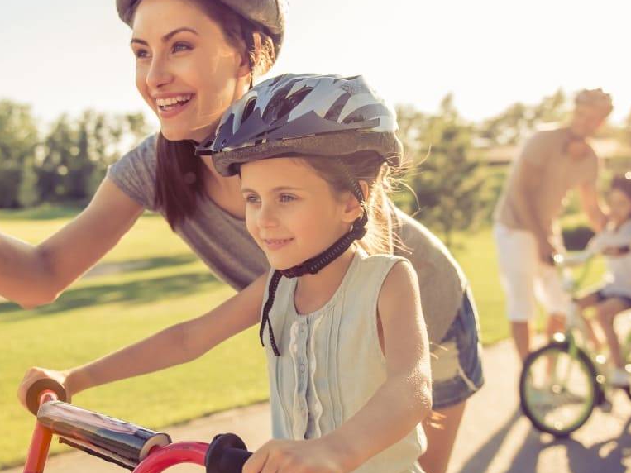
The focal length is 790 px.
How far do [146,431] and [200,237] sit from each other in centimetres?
119

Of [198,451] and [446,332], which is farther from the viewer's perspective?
[446,332]

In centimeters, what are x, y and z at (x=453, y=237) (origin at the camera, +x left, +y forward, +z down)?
(-569, 3326, 5)

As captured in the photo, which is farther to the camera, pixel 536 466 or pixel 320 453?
pixel 536 466

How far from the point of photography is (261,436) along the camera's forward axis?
227 inches

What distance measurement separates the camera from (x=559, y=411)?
6.18 m

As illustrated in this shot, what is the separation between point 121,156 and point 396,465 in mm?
1422

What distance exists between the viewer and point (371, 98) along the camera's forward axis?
2.08 m

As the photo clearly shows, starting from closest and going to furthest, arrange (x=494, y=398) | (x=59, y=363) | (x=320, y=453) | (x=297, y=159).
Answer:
(x=320, y=453)
(x=297, y=159)
(x=494, y=398)
(x=59, y=363)

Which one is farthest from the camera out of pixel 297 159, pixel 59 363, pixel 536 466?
pixel 59 363

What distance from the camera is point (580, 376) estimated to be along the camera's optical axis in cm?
625

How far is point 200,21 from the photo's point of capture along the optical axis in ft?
7.59

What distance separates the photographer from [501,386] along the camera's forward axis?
7.32 meters

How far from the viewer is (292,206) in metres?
2.02

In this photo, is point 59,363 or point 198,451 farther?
point 59,363

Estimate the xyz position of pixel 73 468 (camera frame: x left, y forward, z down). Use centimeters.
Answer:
(153, 487, 147)

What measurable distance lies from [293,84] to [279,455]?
3.21ft

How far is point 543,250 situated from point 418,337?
4.90 m

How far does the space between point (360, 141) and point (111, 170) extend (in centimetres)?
108

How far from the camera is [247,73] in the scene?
2480mm

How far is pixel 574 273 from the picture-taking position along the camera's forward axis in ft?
51.4

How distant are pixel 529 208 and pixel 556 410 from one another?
5.35 ft

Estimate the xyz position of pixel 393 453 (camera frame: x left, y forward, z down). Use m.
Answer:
(-0.20, 2.08, 0.57)
